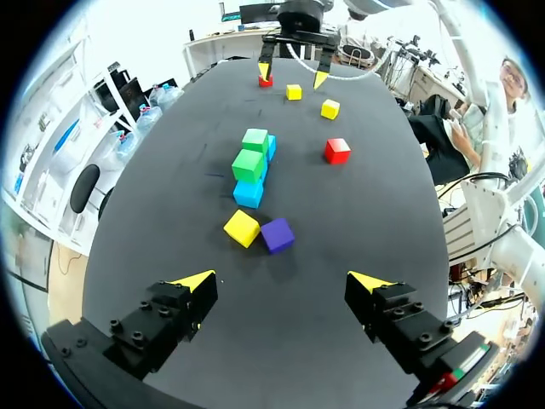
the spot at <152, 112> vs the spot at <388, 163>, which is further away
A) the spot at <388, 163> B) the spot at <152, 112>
B) the spot at <152, 112>

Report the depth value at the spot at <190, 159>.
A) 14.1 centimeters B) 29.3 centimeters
B) 29.3 centimeters

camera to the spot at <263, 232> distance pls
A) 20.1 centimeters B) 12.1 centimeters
A) 20.1 centimeters

